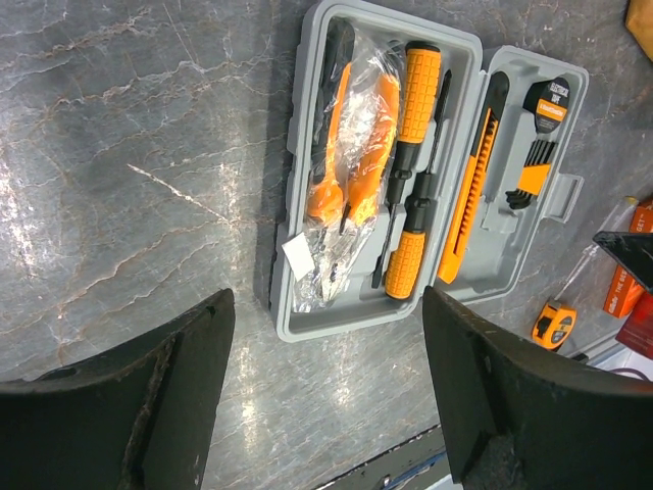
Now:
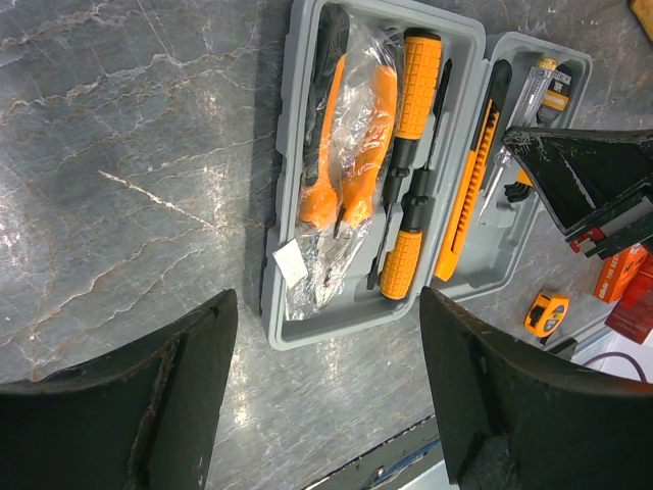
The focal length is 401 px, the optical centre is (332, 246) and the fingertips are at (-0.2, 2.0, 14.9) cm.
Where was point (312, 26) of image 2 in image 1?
[321, 36]
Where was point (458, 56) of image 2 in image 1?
[457, 67]
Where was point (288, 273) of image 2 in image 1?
[296, 265]
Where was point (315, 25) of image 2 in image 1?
[324, 35]
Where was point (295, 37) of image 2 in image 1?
[305, 46]
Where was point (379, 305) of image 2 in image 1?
[383, 305]
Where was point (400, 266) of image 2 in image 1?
[404, 266]
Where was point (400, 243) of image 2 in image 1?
[403, 243]
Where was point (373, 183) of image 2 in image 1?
[377, 182]
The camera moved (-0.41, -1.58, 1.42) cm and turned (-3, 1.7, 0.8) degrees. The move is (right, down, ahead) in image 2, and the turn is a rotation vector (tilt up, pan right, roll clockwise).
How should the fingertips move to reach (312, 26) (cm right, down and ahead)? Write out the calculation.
Match in image 1: (321, 36)
Lens distortion: small
Corrected for the turn = (321, 36) rotated by (3, -1.7, -0.8) degrees = (305, 8)
Disparity in y = 8 − 26 = -18 px
Pixels from centre = 8 − 246 = -238 px
Depth = (focal length × move down − pixels from centre × move ahead) / disparity = (401 × (-1.58) − (-238) × 1.42) / (-18) = (-633.58 − (-337.96)) / (-18) = -295.62 / (-18) = 16.4 cm
Right of the camera = (x − centre x) × depth / focal length = (312 − 332) × 16.4 / 401 = -0.8 cm
Down from the camera = (y − centre y) × depth / focal length = (26 − 246) × 16.4 / 401 = -9.0 cm
Offset = (right, down, depth) − fingertips = (-0.8, -9.0, 16.4) − (-0.2, 2.0, 14.9) = (-0.6, -11.0, 1.5) cm
Is that point where the fingertips would close? no
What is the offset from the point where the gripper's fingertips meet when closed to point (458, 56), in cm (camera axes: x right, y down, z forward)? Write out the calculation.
Match in image 1: (457, 67)
Lens distortion: small
Corrected for the turn = (457, 67) rotated by (3, -1.7, -0.8) degrees = (444, 41)
Disparity in y = 41 − 56 = -15 px
Pixels from centre = 41 − 246 = -205 px
Depth = (focal length × move down − pixels from centre × move ahead) / disparity = (401 × (-1.58) − (-205) × 1.42) / (-15) = (-633.58 − (-291.1)) / (-15) = -342.48 / (-15) = 22.8 cm
Right of the camera = (x − centre x) × depth / focal length = (458 − 332) × 22.8 / 401 = 7.2 cm
Down from the camera = (y − centre y) × depth / focal length = (56 − 246) × 22.8 / 401 = -10.8 cm
Offset = (right, down, depth) − fingertips = (7.2, -10.8, 22.8) − (-0.2, 2.0, 14.9) = (7.4, -12.8, 7.9) cm
Is that point where the fingertips would close? no
